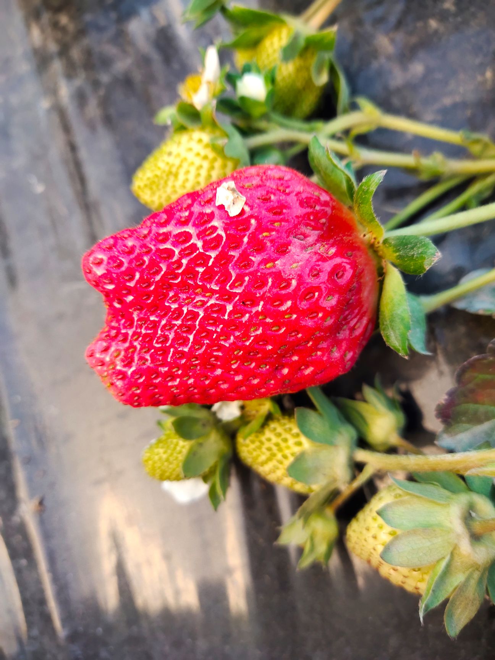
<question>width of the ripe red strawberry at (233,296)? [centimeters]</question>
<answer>Approximately 4.0 cm.</answer>
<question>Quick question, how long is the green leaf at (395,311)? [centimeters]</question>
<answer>Approximately 1.7 cm.</answer>
